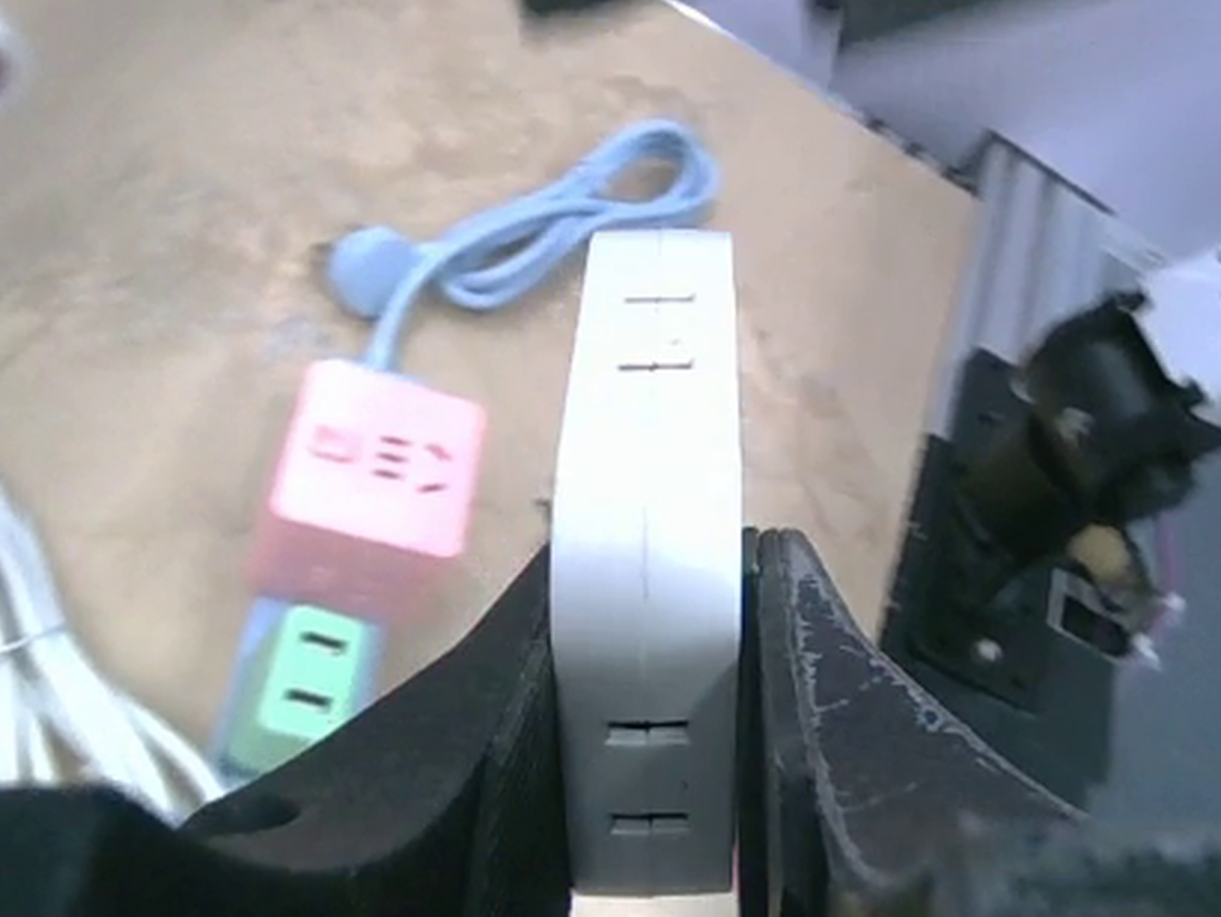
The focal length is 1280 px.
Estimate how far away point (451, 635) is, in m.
0.477
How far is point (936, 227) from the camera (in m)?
0.769
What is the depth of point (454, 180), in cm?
60.6
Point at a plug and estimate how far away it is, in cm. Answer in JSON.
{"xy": [358, 543], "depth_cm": 39.1}
